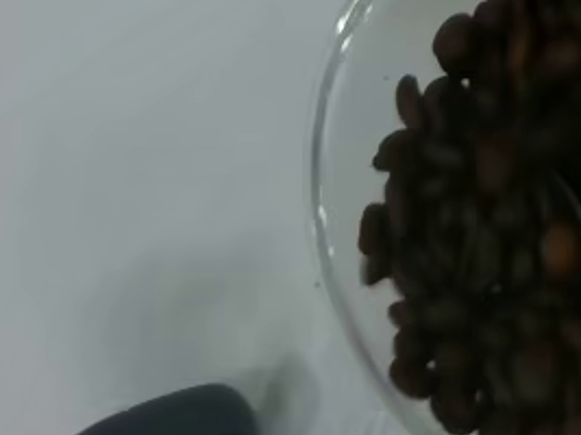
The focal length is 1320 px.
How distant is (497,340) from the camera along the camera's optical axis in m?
0.21

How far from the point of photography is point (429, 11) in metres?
0.21

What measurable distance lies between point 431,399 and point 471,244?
2.7cm

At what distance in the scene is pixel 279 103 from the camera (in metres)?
0.36

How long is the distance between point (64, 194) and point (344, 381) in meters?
0.15

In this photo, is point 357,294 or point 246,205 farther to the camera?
point 246,205

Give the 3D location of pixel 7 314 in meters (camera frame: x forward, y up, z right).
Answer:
(0.516, -0.038, -0.111)

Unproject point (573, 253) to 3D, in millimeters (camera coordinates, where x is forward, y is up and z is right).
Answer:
(199, -5, 42)

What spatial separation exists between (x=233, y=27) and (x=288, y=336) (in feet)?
0.29

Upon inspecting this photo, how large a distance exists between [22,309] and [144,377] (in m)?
0.09

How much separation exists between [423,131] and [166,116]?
199 millimetres

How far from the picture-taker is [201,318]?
1.337ft

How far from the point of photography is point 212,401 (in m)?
0.35

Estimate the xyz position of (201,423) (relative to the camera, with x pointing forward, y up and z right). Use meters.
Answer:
(0.342, -0.054, -0.023)

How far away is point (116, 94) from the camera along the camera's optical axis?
0.43 meters

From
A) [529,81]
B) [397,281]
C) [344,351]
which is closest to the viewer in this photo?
[529,81]

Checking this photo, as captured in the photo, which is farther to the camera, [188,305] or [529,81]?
[188,305]

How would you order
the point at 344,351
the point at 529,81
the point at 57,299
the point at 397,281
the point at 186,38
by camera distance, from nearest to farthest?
the point at 529,81 → the point at 397,281 → the point at 344,351 → the point at 186,38 → the point at 57,299

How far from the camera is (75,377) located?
0.48 meters

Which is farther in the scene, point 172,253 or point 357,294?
point 172,253

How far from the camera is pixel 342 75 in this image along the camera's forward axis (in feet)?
0.75

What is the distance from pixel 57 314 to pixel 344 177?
27.0 centimetres

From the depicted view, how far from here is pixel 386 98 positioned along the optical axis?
0.23 metres
